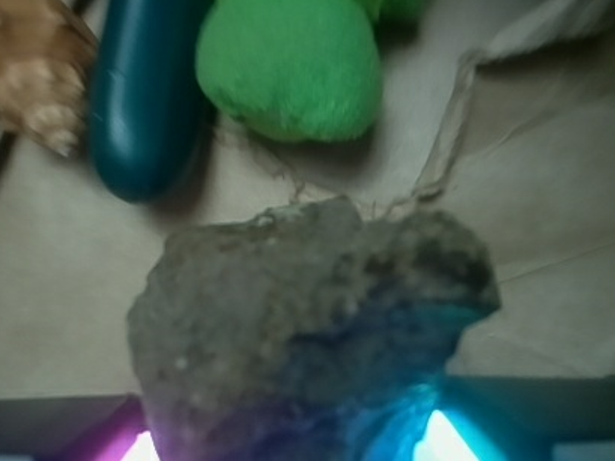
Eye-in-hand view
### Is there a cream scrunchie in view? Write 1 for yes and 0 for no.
0

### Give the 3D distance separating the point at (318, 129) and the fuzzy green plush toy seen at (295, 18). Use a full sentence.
A string stretched from the point at (318, 129) to the fuzzy green plush toy seen at (295, 18) would measure 0.8 inches.

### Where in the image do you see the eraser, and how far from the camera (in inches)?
I don't see an eraser.

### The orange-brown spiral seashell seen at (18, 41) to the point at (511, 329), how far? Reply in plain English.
Straight-line distance, the orange-brown spiral seashell seen at (18, 41) to the point at (511, 329): 4.8 inches.

